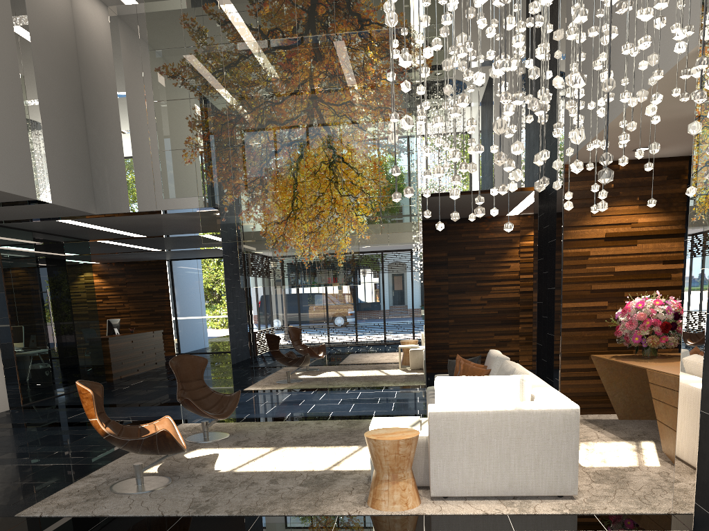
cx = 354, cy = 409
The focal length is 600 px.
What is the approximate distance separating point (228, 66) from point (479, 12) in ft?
19.3

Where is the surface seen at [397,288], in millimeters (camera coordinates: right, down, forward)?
(600, -1666, 8274)

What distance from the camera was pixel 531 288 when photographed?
10.9 meters

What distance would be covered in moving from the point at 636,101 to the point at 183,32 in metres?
6.65

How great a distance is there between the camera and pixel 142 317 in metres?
17.8

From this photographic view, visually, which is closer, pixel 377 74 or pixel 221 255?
pixel 377 74

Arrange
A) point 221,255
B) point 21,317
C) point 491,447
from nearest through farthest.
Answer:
1. point 491,447
2. point 21,317
3. point 221,255

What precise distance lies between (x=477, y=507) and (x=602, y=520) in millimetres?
801

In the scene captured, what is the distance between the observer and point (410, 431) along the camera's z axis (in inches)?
167

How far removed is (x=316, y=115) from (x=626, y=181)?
142 inches

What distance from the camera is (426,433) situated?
457 centimetres

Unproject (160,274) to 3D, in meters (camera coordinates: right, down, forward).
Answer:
(-5.69, -3.95, 17.49)

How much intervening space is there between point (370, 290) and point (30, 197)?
14.2 ft

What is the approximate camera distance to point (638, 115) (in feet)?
15.6

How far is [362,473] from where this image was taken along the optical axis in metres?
5.04

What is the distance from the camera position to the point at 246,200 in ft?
24.1

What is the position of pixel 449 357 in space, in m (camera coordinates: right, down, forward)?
(1.78, -0.98, 11.27)

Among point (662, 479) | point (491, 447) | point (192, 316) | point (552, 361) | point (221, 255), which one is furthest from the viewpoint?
point (192, 316)

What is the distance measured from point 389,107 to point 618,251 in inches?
122

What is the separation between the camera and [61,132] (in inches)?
304

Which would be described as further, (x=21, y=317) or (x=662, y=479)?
(x=21, y=317)

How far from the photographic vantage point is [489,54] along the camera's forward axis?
2.33 m

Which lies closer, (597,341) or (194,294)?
(597,341)
